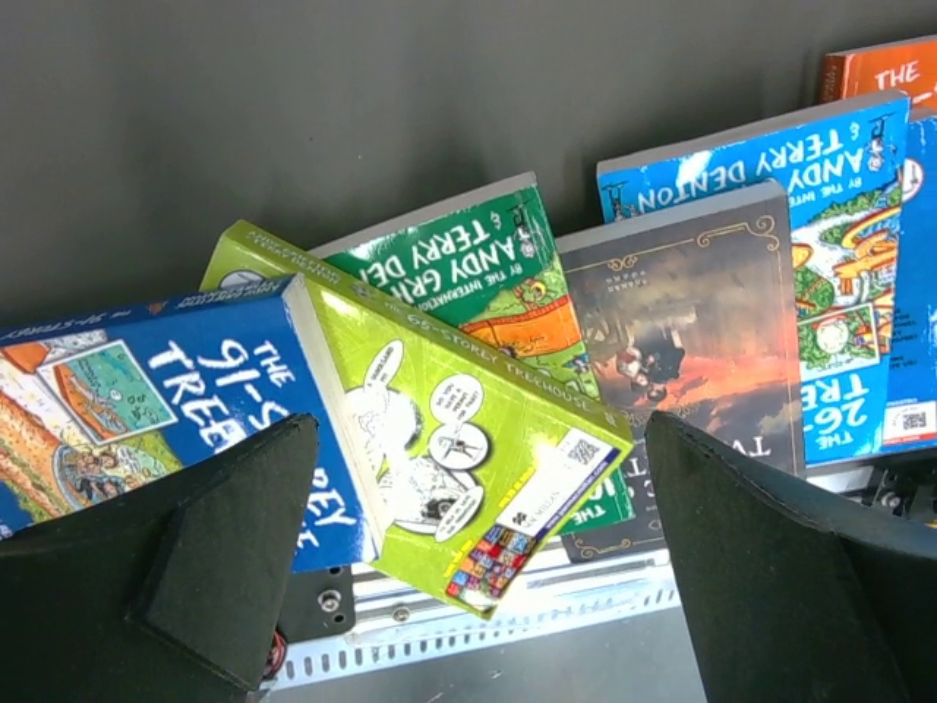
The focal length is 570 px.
Based on this photo, does the end effector appear left of the blue book at (835, 154)?
yes
Horizontal direction for moving the blue book at (835, 154) to the lime-green cover at (486, 450)? (left/right)
left
Would you say my fingertips are to the left of the dark cover at (684, 300)?
yes
To get the dark cover at (684, 300) onto the lime-green cover at (486, 450), is the required image direction down or up?
down
Considering only the image's vertical axis, to reach the blue book at (835, 154), which way does the dark cover at (684, 300) need to move?
up
Would 2 centimetres of travel straight ahead put the fingertips further forward than the lime-green cover at (486, 450)?
no
